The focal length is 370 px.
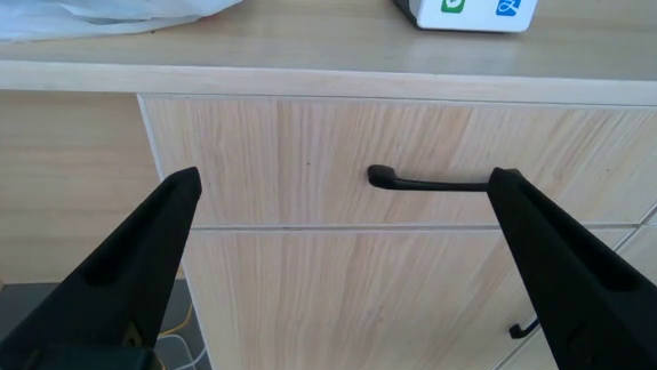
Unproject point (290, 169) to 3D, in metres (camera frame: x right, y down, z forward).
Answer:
(-0.028, -0.012, 0.283)

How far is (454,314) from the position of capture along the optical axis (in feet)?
1.52

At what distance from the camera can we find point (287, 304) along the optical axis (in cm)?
41.6

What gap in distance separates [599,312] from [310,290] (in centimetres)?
34.2

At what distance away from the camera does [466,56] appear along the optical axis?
26.9cm

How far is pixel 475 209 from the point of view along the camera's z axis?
331mm

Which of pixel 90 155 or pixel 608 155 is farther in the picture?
pixel 90 155

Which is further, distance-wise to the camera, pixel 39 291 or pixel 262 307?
pixel 39 291

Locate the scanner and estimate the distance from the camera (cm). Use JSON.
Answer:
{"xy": [470, 2], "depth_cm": 28.8}

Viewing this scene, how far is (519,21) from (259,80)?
0.21 metres

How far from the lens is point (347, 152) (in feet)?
0.91

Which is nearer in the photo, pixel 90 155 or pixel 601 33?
pixel 601 33

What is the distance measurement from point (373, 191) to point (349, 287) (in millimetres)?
142

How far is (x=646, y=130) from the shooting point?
0.29 metres

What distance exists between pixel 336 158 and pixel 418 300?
0.24 metres

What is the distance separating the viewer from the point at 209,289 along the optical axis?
0.39 metres

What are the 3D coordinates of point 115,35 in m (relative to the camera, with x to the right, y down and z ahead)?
(-0.139, -0.097, 0.245)

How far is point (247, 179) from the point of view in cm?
28.7
